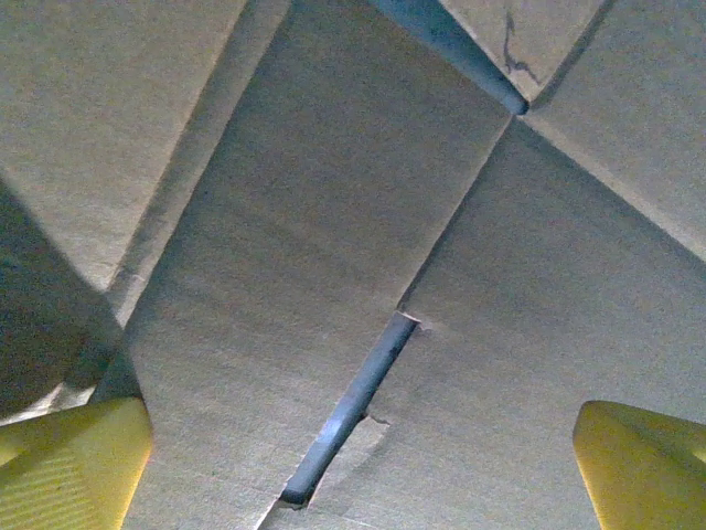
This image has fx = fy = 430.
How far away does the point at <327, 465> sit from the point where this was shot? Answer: 0.109 m.
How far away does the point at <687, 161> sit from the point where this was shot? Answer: 0.105 m.
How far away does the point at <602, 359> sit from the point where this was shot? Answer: 0.118 m.
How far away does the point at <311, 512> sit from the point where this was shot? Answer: 0.113 m.
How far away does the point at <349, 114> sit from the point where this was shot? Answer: 0.085 m.
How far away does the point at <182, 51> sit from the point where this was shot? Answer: 0.076 m.
